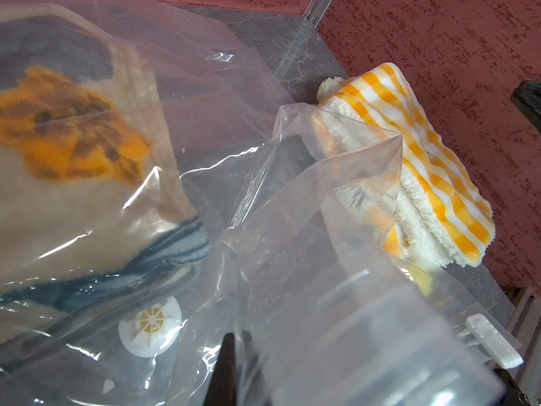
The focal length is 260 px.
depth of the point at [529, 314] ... 519mm.
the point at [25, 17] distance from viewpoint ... 177mm.
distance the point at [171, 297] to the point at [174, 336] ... 33mm.
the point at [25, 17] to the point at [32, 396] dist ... 275mm.
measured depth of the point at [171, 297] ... 239mm.
